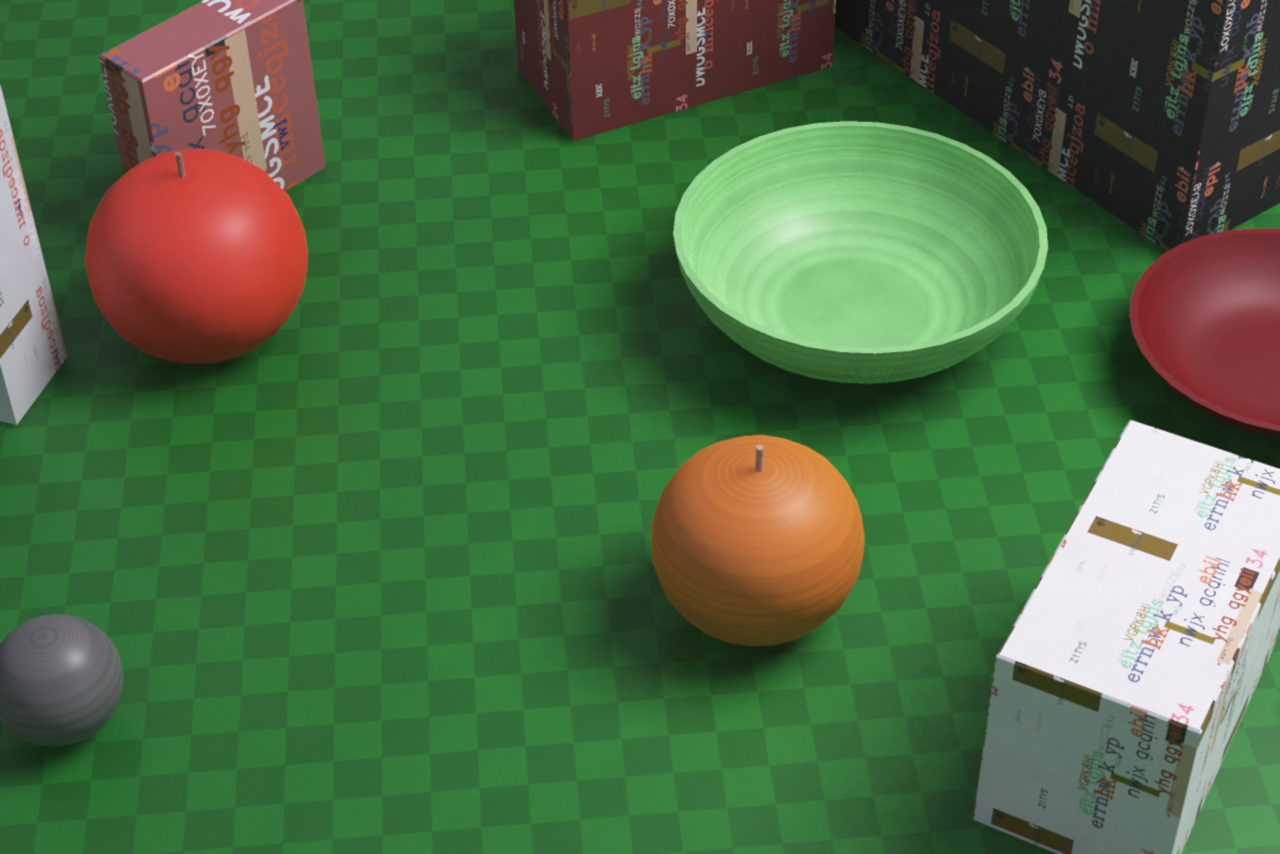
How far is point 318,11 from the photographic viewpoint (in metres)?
1.073

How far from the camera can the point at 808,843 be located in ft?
2.363

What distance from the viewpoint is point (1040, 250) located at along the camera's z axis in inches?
34.16

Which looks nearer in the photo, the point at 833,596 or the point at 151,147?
the point at 833,596

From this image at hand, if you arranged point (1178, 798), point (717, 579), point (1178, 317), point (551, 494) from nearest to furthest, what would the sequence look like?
point (1178, 798) → point (717, 579) → point (551, 494) → point (1178, 317)

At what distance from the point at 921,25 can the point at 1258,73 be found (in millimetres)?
168

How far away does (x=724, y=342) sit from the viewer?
89.6 centimetres

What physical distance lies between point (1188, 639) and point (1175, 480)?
6.7 centimetres

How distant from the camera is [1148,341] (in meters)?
0.866

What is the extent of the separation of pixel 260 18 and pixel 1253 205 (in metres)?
0.411

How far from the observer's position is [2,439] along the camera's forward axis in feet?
2.827

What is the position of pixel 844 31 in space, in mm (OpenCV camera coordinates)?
(94, -182, 1052)

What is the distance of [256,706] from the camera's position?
0.764 meters

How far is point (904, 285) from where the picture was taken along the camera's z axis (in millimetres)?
914

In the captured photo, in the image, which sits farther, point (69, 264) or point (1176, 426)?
point (69, 264)

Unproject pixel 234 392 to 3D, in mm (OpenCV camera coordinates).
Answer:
(-156, -13, 879)

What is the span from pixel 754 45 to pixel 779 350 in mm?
217

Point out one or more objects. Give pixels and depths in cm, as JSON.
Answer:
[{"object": "bowl", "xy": [859, 249], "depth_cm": 93.0}, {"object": "box", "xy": [1136, 652], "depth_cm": 67.1}]
